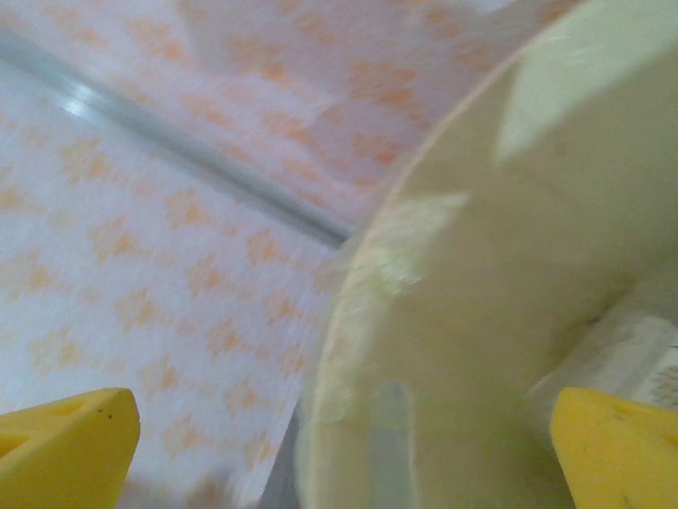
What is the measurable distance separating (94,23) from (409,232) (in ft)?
1.063

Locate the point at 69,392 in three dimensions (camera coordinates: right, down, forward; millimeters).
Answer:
(-326, 169, 488)

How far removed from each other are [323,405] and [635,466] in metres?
0.111

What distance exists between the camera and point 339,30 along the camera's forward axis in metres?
0.238

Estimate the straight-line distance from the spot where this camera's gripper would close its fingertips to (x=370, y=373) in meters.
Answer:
0.085

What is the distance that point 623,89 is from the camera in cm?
16.2

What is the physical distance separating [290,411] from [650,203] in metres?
0.584

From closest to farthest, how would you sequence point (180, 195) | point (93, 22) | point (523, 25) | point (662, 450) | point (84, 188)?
point (662, 450) < point (523, 25) < point (93, 22) < point (84, 188) < point (180, 195)

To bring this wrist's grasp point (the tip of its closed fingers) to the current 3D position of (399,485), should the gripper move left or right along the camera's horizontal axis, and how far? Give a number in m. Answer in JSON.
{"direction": "right", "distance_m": 0.023}

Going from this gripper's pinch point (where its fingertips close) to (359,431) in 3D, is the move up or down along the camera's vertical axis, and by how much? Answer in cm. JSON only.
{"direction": "down", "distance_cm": 3.7}

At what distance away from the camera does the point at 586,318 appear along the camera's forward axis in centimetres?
24.2

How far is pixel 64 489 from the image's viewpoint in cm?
7.0

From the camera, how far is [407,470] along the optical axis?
17.4 cm

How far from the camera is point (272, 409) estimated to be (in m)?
0.639

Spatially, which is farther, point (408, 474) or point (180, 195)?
point (180, 195)

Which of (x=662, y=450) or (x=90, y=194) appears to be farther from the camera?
(x=90, y=194)

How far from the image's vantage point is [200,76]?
354 millimetres

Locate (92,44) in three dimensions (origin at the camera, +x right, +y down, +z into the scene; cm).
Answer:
(-22.3, -18.4, 36.5)

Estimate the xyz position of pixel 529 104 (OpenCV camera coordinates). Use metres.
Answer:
(0.077, -0.060, 0.170)

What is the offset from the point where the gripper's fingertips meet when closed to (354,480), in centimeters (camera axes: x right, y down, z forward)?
(0.4, 5.0, 6.0)

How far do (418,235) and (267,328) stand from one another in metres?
0.479

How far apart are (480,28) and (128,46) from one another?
0.295 meters

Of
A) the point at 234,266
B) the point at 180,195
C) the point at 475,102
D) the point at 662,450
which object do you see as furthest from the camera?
the point at 234,266

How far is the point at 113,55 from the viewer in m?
0.373

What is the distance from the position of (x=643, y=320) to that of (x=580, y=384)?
0.154 ft

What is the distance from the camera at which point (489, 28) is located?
0.199m

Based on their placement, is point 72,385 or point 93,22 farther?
point 72,385
